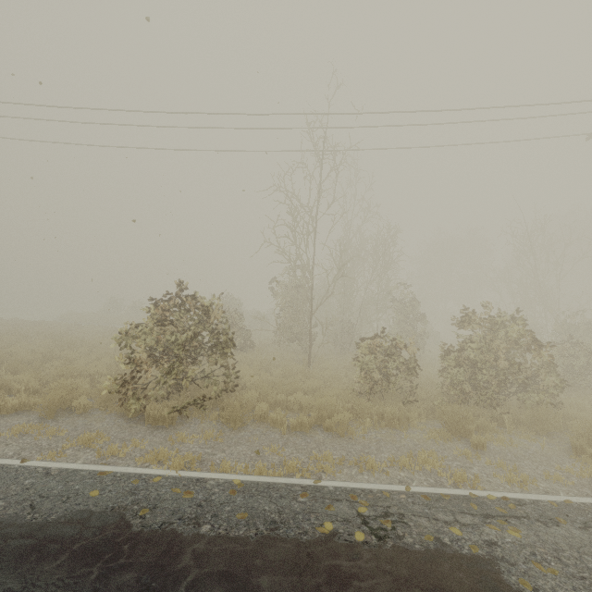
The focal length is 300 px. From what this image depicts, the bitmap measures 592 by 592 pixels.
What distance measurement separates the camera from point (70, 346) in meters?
14.3

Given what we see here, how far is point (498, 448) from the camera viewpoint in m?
6.77

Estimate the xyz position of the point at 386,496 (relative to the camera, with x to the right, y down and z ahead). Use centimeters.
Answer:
(136, 303, 448)

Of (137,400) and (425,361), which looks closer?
(137,400)

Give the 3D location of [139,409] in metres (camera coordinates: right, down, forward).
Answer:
(-3.72, 2.69, 7.03)

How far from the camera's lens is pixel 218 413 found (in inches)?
309

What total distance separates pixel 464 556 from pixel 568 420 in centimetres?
788

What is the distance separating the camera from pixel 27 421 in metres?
6.64

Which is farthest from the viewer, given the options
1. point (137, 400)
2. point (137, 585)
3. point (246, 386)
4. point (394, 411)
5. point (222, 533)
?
point (246, 386)

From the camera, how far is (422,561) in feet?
10.7

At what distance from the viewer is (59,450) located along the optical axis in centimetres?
530

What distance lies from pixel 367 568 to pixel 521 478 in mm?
4132

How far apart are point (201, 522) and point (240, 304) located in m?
23.2

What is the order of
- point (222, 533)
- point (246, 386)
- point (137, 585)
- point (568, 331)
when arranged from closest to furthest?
point (137, 585), point (222, 533), point (246, 386), point (568, 331)

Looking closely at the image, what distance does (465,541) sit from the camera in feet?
11.9

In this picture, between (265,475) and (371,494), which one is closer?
(371,494)

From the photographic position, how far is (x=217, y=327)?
27.1 ft

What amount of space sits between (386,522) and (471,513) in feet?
4.40

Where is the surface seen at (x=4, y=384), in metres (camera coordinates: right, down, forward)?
(-8.03, 2.43, 8.15)

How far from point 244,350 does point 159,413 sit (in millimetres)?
9171

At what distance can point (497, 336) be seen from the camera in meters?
9.45

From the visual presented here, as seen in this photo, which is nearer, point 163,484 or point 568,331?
point 163,484
